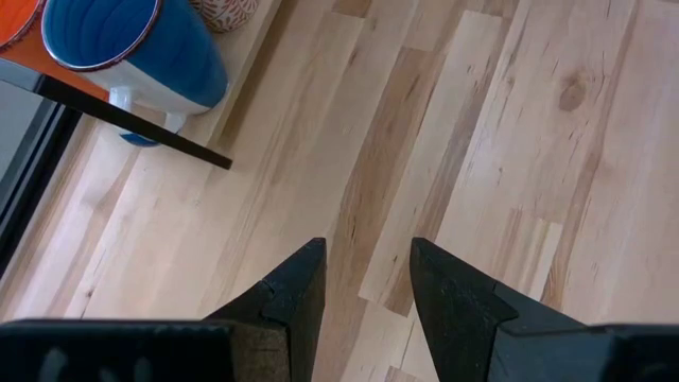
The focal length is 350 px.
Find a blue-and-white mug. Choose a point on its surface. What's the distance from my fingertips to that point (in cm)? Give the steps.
Where the fingertips would meet: at (374, 254), depth ~ 11.0 cm
Blue-and-white mug: at (135, 42), depth ~ 19.7 cm
Ahead = object depth - fingertip depth = 19.7 - 11.0 = 8.7 cm
Right of the fingertips ~ -13.0 cm
Down from the fingertips ~ -10.7 cm
Total distance = sqrt(ahead**2 + right**2 + down**2) = sqrt(8.7**2 + (-13.0)**2 + (-10.7)**2) = 19.0 cm
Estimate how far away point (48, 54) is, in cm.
22.1
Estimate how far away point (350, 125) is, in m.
0.32
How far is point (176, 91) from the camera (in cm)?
24.3
